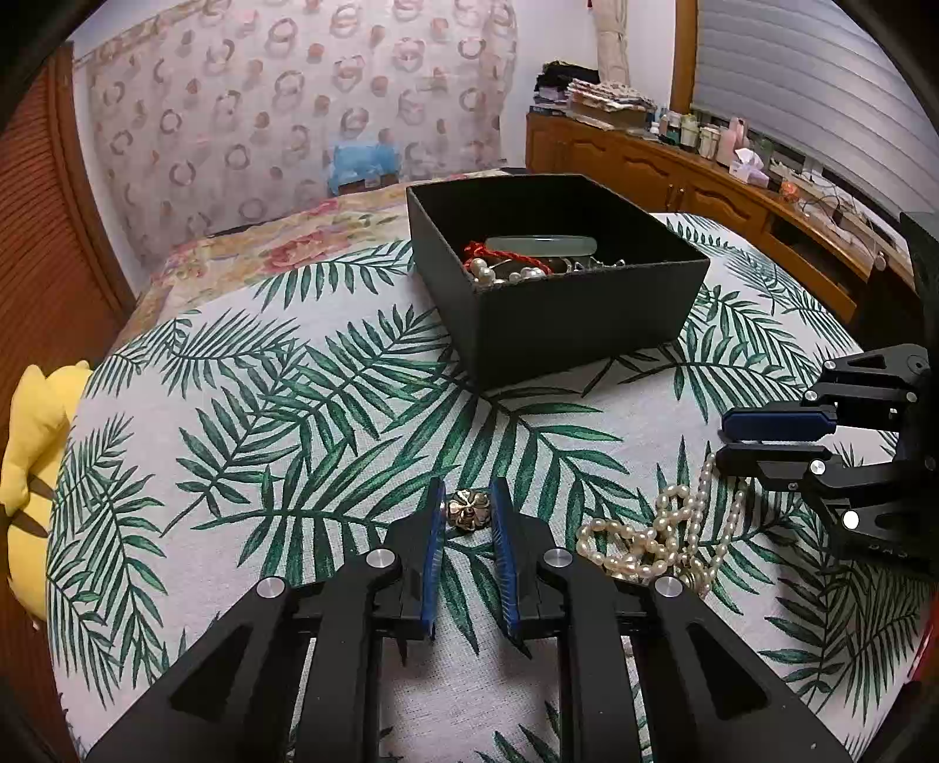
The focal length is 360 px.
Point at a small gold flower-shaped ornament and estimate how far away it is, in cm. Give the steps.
Pixel: (468, 506)
Opposite edges: (466, 490), (470, 532)
Size in pixels = sqrt((470 - 466)^2 + (532 - 490)^2) = 42 px
Real size: about 1.6 cm
Distance from the camera = focal length * real size / size in pixels = 360 * 1.6 / 42 = 13.7 cm
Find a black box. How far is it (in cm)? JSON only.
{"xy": [564, 317], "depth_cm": 14.1}
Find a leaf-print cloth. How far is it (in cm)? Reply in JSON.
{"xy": [294, 411], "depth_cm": 15.7}
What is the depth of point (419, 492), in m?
0.133
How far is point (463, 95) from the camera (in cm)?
143.4
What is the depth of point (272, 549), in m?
0.115
